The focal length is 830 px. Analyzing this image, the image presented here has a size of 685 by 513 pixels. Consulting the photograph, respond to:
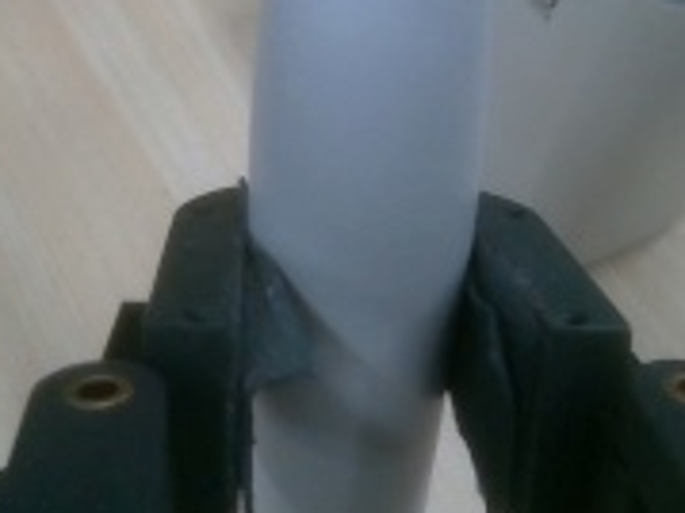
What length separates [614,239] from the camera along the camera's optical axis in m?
0.238

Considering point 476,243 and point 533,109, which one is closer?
point 476,243

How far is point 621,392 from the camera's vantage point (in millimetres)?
74

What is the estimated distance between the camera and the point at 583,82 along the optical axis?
17.6cm

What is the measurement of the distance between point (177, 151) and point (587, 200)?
0.411 ft

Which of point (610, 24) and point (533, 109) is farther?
point (533, 109)

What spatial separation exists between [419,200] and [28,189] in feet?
0.657

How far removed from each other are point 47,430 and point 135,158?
20.6 cm

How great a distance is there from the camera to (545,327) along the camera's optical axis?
0.075m

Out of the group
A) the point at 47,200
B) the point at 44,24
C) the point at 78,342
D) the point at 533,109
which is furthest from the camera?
the point at 44,24

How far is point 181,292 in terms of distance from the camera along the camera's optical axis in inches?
3.00

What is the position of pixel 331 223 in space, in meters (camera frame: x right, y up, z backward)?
(-0.001, 0.003, -0.083)

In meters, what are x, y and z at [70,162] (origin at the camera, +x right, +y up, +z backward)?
(-0.087, 0.030, -0.257)

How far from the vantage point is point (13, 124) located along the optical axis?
262 millimetres

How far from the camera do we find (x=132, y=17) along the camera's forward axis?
286 mm

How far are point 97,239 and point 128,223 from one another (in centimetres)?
1.0

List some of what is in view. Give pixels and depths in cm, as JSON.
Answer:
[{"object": "shaft", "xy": [361, 181], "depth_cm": 8.0}]

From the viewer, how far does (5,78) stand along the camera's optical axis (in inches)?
10.66
